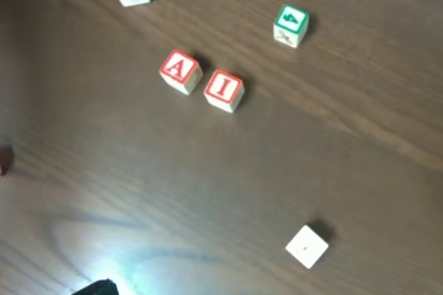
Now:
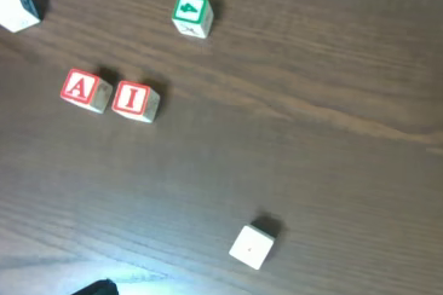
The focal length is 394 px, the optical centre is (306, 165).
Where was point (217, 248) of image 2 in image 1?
[270, 241]
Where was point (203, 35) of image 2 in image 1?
[295, 45]
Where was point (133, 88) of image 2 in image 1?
[227, 79]
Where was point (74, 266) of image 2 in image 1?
[132, 231]
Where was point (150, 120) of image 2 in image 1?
[232, 110]
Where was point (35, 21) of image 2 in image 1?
[146, 0]
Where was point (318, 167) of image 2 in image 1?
[377, 186]
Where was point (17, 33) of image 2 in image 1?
[127, 8]
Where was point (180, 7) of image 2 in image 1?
[283, 16]
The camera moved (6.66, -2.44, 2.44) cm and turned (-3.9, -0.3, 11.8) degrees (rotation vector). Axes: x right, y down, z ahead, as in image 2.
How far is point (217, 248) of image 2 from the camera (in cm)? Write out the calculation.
Match in image 1: (270, 241)
Lens distortion: small
With the camera's turn undone = (270, 241) rotated by (3.9, 0.3, -11.8) degrees = (286, 219)
Disparity in x = 286 − 217 = 69 px
Pixels from centre = 286 − 306 = -20 px
Depth = (focal length × move right − pixels from centre × move ahead) / disparity = (394 × 6.66 − (-20) × 2.44) / 69 = (2624.04 − (-48.8)) / 69 = 2672.84 / 69 = 38.7 cm
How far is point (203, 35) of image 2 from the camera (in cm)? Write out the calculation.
Match in image 1: (295, 45)
Lens distortion: small
With the camera's turn undone = (295, 45) rotated by (3.9, 0.3, -11.8) degrees = (269, 20)
Disparity in x = 269 − 203 = 66 px
Pixels from centre = 269 − 306 = -37 px
Depth = (focal length × move right − pixels from centre × move ahead) / disparity = (394 × 6.66 − (-37) × 2.44) / 66 = (2624.04 − (-90.28)) / 66 = 2714.32 / 66 = 41.1 cm
